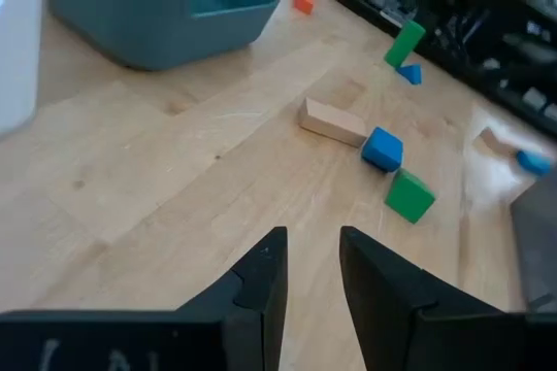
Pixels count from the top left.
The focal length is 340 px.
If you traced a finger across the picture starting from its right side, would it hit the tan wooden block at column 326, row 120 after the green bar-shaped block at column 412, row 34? Yes
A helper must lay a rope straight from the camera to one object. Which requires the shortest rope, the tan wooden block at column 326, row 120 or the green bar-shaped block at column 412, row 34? The tan wooden block
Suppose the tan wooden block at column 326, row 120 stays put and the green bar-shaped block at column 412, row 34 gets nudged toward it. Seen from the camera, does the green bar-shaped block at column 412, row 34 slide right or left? Left
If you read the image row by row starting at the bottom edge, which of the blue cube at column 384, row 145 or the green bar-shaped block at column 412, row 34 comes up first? The blue cube
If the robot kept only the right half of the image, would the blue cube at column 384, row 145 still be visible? Yes
